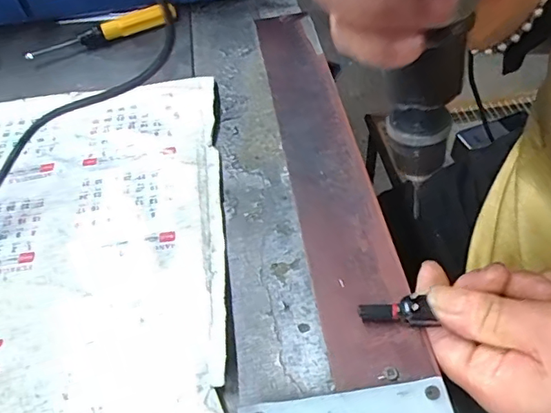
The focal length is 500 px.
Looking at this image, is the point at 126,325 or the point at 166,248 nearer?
the point at 126,325

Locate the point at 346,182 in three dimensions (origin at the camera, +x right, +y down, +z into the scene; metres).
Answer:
(0.045, -0.015, 0.311)

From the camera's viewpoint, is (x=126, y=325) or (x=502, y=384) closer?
(x=502, y=384)

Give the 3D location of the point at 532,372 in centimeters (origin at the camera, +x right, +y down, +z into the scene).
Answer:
(10.6, 6.8, 20.2)

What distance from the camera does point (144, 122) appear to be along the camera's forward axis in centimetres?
35.9

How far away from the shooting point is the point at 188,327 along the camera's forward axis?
260mm

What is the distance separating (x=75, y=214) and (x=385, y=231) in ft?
0.623

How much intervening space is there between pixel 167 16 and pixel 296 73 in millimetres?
135

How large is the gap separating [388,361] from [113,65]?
1.042ft

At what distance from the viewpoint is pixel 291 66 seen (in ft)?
1.284

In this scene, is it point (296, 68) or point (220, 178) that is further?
point (296, 68)

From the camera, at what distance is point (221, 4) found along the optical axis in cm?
45.2

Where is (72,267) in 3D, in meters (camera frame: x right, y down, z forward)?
(-0.115, 0.035, 0.289)

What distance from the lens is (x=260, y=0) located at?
1.501 feet

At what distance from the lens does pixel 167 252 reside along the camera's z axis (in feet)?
0.955

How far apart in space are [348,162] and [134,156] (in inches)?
5.63

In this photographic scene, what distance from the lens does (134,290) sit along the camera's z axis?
27.6cm

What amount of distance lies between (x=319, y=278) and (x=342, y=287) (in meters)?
0.014

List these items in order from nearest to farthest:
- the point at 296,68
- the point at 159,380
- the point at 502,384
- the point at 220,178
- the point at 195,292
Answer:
the point at 502,384 → the point at 159,380 → the point at 195,292 → the point at 220,178 → the point at 296,68

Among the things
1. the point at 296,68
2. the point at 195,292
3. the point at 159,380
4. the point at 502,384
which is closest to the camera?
the point at 502,384

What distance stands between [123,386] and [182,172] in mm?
137

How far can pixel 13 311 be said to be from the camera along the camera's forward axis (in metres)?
0.277

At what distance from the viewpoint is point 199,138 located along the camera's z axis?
13.49 inches
